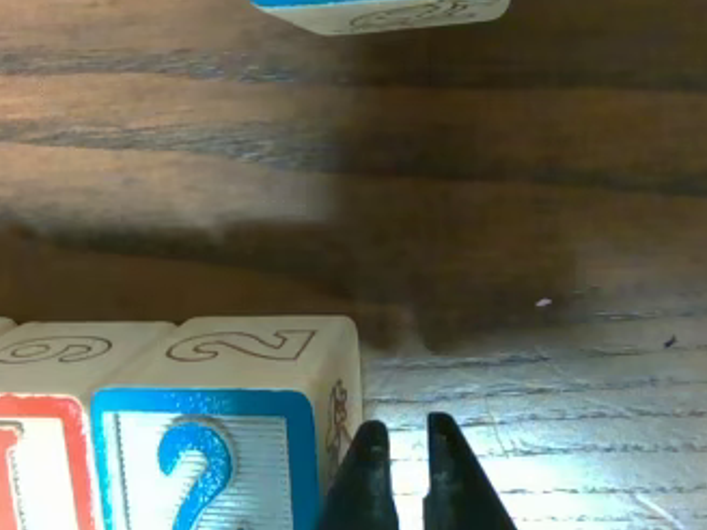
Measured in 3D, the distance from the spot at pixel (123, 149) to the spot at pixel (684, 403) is 10 centimetres.
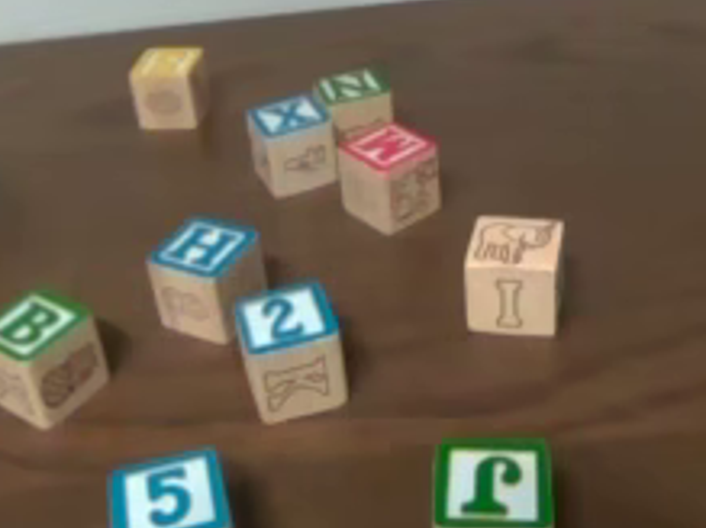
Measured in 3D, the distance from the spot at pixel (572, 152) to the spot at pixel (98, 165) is 22 centimetres.
